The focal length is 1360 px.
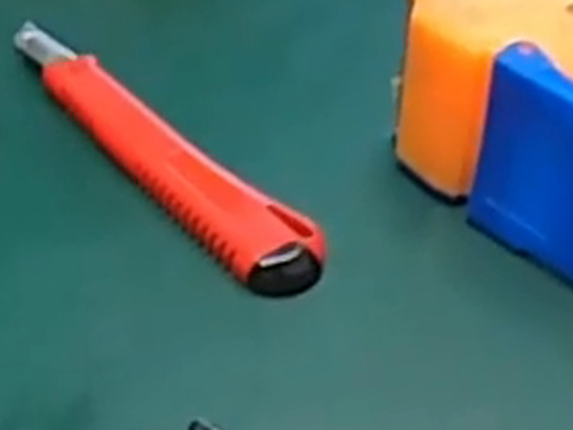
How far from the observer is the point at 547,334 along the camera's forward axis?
0.359 m

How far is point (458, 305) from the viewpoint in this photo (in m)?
0.367

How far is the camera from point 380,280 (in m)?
0.375

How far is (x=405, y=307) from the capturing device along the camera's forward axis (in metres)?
0.368

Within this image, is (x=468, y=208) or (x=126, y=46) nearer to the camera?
(x=468, y=208)

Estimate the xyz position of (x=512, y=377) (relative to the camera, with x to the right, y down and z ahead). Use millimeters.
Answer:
(58, 42, 350)

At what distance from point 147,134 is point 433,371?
0.369 ft

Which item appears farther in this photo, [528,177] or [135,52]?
[135,52]

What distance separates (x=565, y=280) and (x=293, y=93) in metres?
0.112

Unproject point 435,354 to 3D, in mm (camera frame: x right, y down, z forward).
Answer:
(39, 37, 356)

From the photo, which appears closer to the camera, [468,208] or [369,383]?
[369,383]

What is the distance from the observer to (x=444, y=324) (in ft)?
1.191

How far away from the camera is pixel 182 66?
443 mm

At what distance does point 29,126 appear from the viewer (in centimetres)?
41.9

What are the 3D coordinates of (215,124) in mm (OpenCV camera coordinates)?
(-22, -28, 424)

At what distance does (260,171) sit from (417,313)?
7.2cm

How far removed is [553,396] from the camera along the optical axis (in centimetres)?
34.6

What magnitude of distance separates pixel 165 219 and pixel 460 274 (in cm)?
8.5

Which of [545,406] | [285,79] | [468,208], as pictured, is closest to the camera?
[545,406]

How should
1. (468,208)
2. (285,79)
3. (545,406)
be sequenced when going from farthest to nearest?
(285,79)
(468,208)
(545,406)

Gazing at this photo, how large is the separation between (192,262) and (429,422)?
83 mm

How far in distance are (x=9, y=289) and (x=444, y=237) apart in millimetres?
122

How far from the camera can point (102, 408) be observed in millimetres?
352
